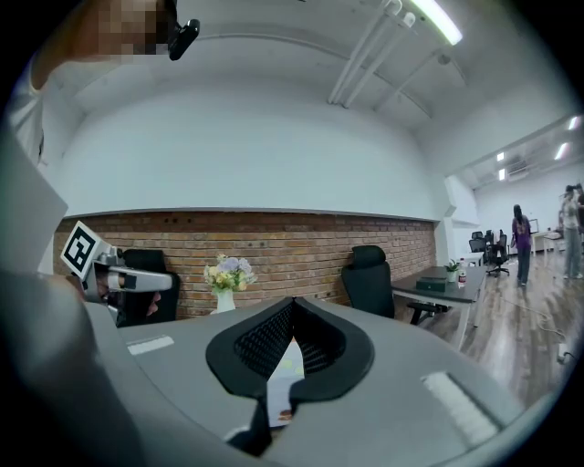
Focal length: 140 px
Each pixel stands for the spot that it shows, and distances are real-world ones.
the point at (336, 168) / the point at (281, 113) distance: 72.1 cm
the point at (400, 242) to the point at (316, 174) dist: 123.2 cm
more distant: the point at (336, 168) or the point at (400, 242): the point at (400, 242)
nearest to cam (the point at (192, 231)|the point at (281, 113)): the point at (192, 231)
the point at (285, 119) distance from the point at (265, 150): 43.9 cm
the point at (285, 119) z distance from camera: 103.4 cm
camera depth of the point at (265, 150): 93.0 cm
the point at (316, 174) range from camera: 100.9 cm
